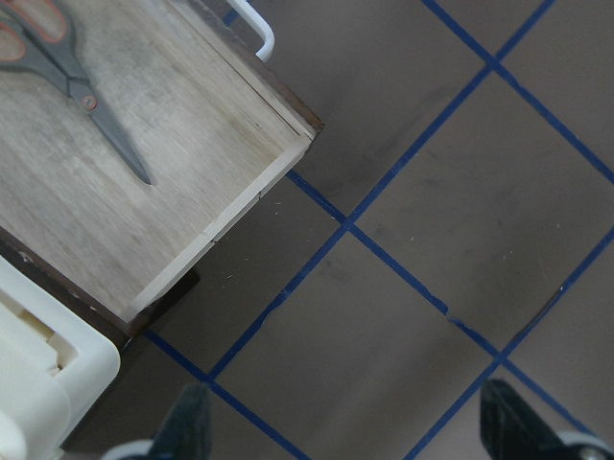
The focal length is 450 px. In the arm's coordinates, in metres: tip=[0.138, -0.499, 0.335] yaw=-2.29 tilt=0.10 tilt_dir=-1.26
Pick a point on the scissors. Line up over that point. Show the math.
Scissors: pixel (36, 43)
Spot straight below the gripper: (307, 278)
Gap right in the image ≈ -0.219 m
Gap up in the image ≈ 0.211 m
Image right, in the arm's axes = (cos(yaw), sin(yaw)) = (cos(-2.29), sin(-2.29)) = (-0.659, -0.752)
Image up, in the arm's axes = (-sin(yaw), cos(yaw)) = (0.752, -0.659)
Move = gap right · image right + gap up · image up = -0.219 · (-0.659, -0.752) + 0.211 · (0.752, -0.659) = (0.303, 0.026) m
Goal = tip + move = (0.138, -0.499) + (0.303, 0.026) = (0.441, -0.473) m
Distance to move = √(0.303² + 0.026²) = 0.304 m
Lined up before moving (within 0.02 m)? 0.304 ≥ 0.02, so no
